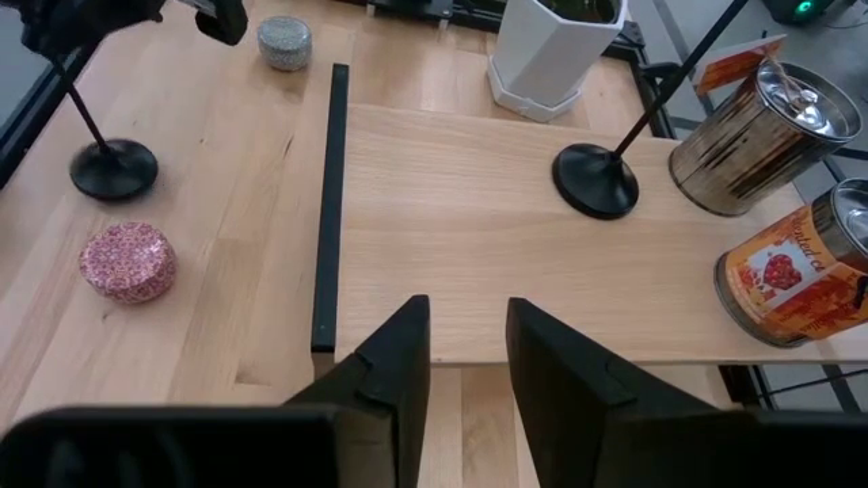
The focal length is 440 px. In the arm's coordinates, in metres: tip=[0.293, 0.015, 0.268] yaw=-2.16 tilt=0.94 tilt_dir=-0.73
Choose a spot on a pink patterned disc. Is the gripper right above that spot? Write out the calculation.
Pink patterned disc: pixel (128, 256)
Where the gripper would land: (379, 455)
Error right in the image: about -0.210 m
Error up in the image: about 0.132 m
Image right, in the arm's axes = (cos(yaw), sin(yaw)) = (cos(-2.16), sin(-2.16)) = (-0.556, -0.831)
Image up, in the arm's axes = (-sin(yaw), cos(yaw)) = (0.831, -0.556)
Move = error right * image right + error up * image up = -0.210 * (-0.556, -0.831) + 0.132 * (0.831, -0.556) = (0.226, 0.101) m
Goal = tip + move = (0.293, 0.015) + (0.226, 0.101) = (0.519, 0.116) m
Distance to move = sqrt(0.226^2 + 0.101^2) = 0.248 m
Lined up (within 0.02 m)? 0.248 >= 0.02, so no
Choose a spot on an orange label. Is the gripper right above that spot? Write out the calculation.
Orange label: pixel (794, 286)
Where the gripper would land: (379, 455)
Error right in the image: about 0.223 m
Error up in the image: about 0.073 m
Image right, in the arm's axes = (cos(yaw), sin(yaw)) = (cos(-2.16), sin(-2.16)) = (-0.556, -0.831)
Image up, in the arm's axes = (-sin(yaw), cos(yaw)) = (0.831, -0.556)
Move = error right * image right + error up * image up = 0.223 * (-0.556, -0.831) + 0.073 * (0.831, -0.556) = (-0.063, -0.226) m
Goal = tip + move = (0.293, 0.015) + (-0.063, -0.226) = (0.230, -0.211) m
Distance to move = sqrt((-0.063)^2 + (-0.226)^2) = 0.235 m
Lined up (within 0.02 m)? 0.235 >= 0.02, so no
